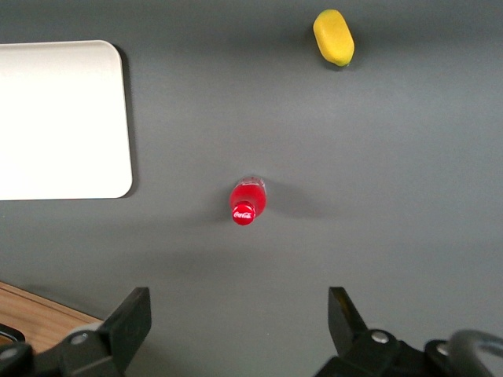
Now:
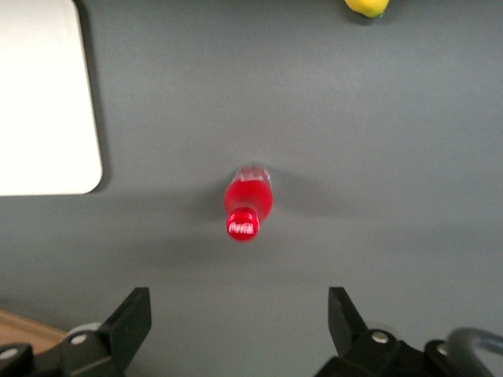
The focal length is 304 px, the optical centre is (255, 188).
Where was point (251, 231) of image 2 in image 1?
[249, 217]
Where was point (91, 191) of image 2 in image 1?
[122, 196]
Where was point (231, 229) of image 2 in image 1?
[235, 216]
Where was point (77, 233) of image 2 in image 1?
[108, 231]
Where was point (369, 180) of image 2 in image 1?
[344, 189]
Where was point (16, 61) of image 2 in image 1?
[72, 95]
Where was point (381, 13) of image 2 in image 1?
[348, 64]
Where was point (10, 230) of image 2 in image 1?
[54, 228]
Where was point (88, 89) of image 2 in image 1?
[124, 117]
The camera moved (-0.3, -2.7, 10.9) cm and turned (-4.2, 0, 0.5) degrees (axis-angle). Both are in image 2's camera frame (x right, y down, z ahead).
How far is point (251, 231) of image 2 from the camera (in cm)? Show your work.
In image 1: (249, 217)
Lens distortion: small
With the camera's turn undone = (249, 217) rotated by (4.2, 0, -0.5) degrees = (249, 195)
Parallax in y = 195 - 231 = -36 px
Pixels from centre = 195 - 188 = 7 px
Depth = (focal length × move down - pixels from centre × move ahead) / parallax = (304 × (-2.7) - 7 × 10.9) / (-36) = (-820.8 - 76.3) / (-36) = -897.1 / (-36) = 24.9 cm
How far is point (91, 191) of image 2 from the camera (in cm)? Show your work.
In image 1: (122, 196)
Lens distortion: small
With the camera's turn undone = (122, 196) rotated by (4.2, 0, -0.5) degrees = (122, 175)
Parallax in x = 122 - 91 = 31 px
Pixels from centre = 122 - 255 = -133 px
Depth = (focal length × move right - pixels from centre × move ahead) / parallax = (304 × (-0.3) - (-133) × 10.9) / 31 = (-91.2 - (-1449.7)) / 31 = 1358.5 / 31 = 43.8 cm
